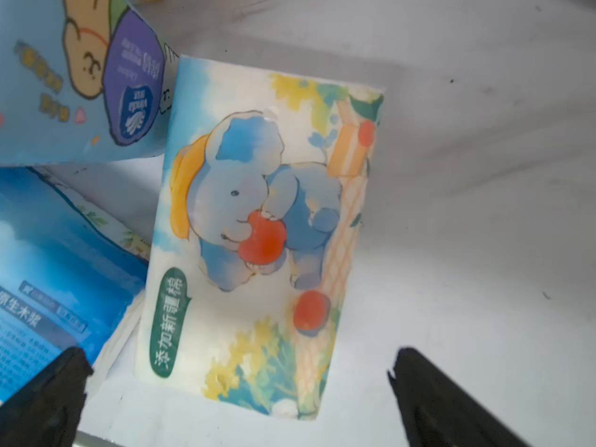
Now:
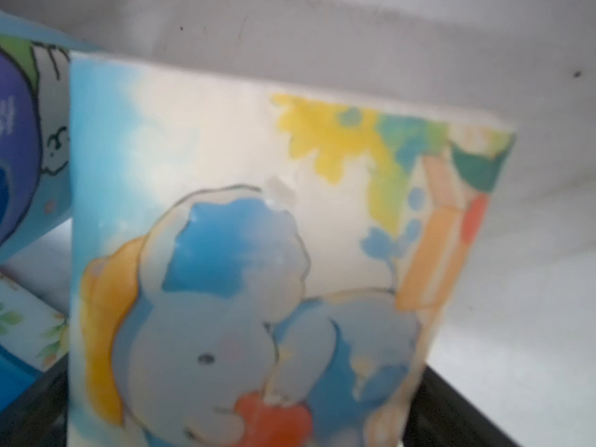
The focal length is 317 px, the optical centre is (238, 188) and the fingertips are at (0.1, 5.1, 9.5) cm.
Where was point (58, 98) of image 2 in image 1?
[169, 72]
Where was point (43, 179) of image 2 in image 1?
[158, 113]
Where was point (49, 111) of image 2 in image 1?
[166, 77]
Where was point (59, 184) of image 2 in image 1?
[163, 118]
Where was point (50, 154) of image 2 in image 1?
[162, 101]
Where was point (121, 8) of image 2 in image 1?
[193, 37]
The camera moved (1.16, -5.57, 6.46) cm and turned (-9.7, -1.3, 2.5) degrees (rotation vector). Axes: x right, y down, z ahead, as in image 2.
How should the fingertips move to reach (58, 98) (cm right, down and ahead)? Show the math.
Same point in image 1: (169, 72)
Lens distortion: small
Corrected for the turn = (169, 72) rotated by (9.7, 1.3, -2.5) degrees = (165, 11)
Parallax in x = 165 - 58 = 107 px
Pixels from centre = 165 - 238 = -73 px
Depth = (focal length × move right - pixels from centre × move ahead) / parallax = (317 × 1.16 - (-73) × 6.46) / 107 = (367.72 - (-471.58)) / 107 = 839.3 / 107 = 7.8 cm
Right of the camera = (x - centre x) × depth / focal length = (58 - 238) × 7.8 / 317 = -4.4 cm
Down from the camera = (y - centre y) × depth / focal length = (98 - 188) × 7.8 / 317 = -2.2 cm
From the fingertips = (right, down, depth) - fingertips = (-4.4, -2.2, 7.8) - (0.1, 5.1, 9.5) = (-4.5, -7.3, -1.7) cm
Would the fingertips close on that exact spot? no
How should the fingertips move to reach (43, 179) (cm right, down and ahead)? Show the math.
Same point in image 1: (158, 113)
Lens distortion: small
Corrected for the turn = (158, 113) rotated by (9.7, 1.3, -2.5) degrees = (157, 58)
Parallax in y = 58 - 179 = -121 px
Pixels from centre = 58 - 188 = -130 px
Depth = (focal length × move down - pixels from centre × move ahead) / parallax = (317 × (-5.57) - (-130) × 6.46) / (-121) = (-1765.69 - (-839.8)) / (-121) = -925.89 / (-121) = 7.7 cm
Right of the camera = (x - centre x) × depth / focal length = (43 - 238) × 7.7 / 317 = -4.7 cm
Down from the camera = (y - centre y) × depth / focal length = (179 - 188) × 7.7 / 317 = -0.2 cm
From the fingertips = (right, down, depth) - fingertips = (-4.7, -0.2, 7.7) - (0.1, 5.1, 9.5) = (-4.8, -5.3, -1.8) cm
Would the fingertips close on that exact spot? no
